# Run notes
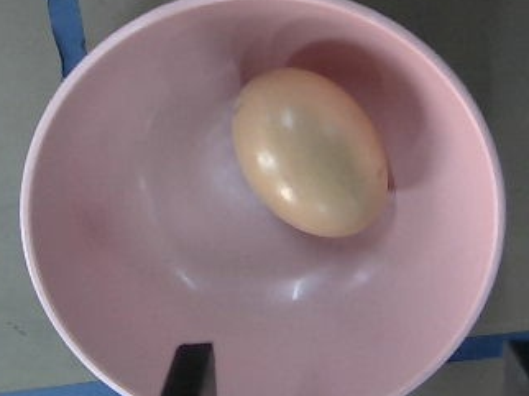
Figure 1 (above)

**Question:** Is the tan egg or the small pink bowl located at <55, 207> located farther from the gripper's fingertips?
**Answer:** the small pink bowl

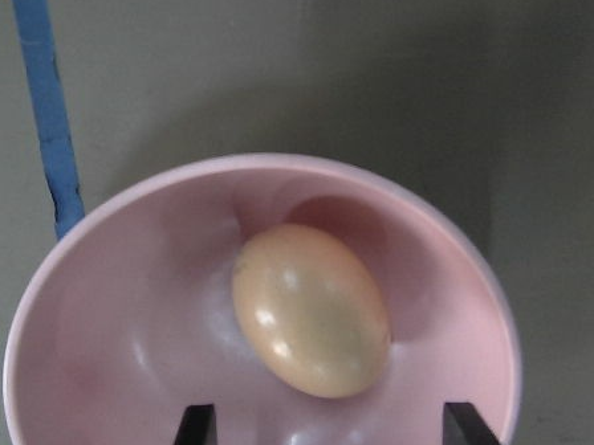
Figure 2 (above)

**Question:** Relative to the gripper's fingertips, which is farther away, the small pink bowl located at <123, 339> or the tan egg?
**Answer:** the small pink bowl

